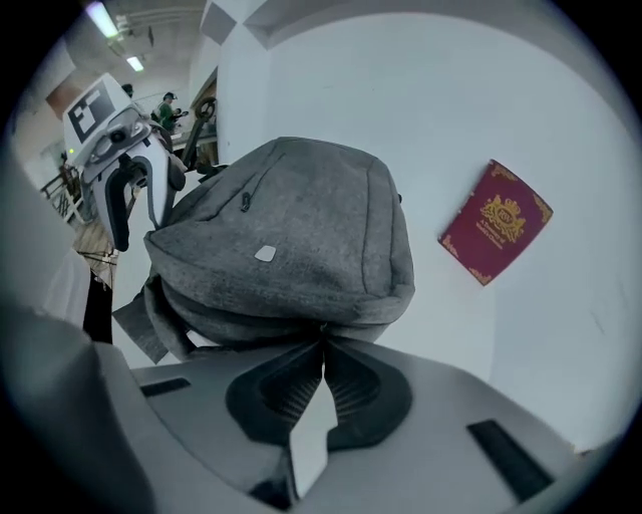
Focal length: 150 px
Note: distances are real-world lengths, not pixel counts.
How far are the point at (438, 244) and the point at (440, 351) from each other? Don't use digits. twenty-five centimetres
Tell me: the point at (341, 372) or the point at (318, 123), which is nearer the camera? the point at (341, 372)
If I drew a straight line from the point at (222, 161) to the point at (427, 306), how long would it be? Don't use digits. one hundred forty-one centimetres
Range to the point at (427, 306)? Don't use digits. twenty-two centimetres
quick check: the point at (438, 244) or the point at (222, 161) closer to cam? the point at (438, 244)
